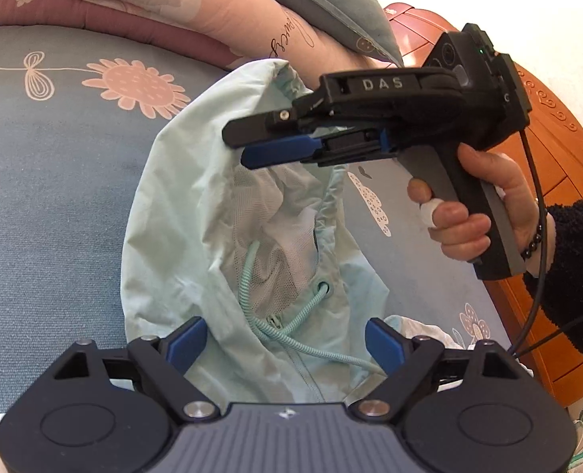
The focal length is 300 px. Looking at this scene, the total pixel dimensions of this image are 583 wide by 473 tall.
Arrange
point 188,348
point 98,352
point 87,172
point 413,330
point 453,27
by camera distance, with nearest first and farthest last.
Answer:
point 98,352 < point 188,348 < point 87,172 < point 413,330 < point 453,27

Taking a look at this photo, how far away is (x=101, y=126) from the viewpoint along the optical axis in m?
0.22

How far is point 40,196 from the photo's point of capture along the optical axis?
0.479 feet

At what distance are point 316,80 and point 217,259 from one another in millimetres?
544

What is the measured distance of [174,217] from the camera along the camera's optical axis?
0.453 feet

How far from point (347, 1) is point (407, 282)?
60.1 centimetres

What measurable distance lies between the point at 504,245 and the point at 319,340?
147mm

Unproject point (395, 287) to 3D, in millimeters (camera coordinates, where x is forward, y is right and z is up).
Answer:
(374, 139, -67)

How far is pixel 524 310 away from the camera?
0.68 metres

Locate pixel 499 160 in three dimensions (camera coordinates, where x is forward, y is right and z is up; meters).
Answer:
(0.163, 0.142, 0.054)

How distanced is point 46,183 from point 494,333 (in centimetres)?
84.5

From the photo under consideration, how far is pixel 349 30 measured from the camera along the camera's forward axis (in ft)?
1.83

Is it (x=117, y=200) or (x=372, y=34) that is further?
(x=372, y=34)

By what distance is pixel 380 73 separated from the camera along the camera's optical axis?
0.13m

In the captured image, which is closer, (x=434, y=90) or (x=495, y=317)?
(x=434, y=90)

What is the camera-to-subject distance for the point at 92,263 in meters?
0.15

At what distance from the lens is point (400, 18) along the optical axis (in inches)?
42.47
